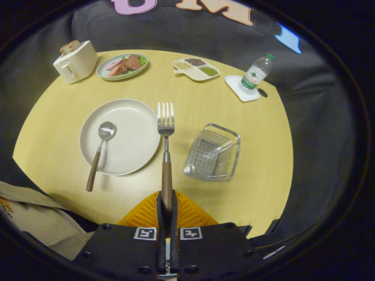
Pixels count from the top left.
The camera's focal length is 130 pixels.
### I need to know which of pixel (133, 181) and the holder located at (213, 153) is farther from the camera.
Farther: the holder located at (213, 153)

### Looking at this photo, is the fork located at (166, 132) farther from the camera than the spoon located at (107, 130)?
no

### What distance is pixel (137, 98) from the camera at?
About 34.0 centimeters from the camera.

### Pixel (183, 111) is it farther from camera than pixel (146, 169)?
yes

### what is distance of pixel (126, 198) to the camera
It's 23.5 centimeters away.

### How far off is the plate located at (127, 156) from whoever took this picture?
About 26.2 centimeters from the camera.

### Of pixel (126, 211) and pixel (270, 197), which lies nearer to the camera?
Pixel (126, 211) is the nearer one.

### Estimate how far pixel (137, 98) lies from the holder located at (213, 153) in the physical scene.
They're about 27.5 centimeters apart.

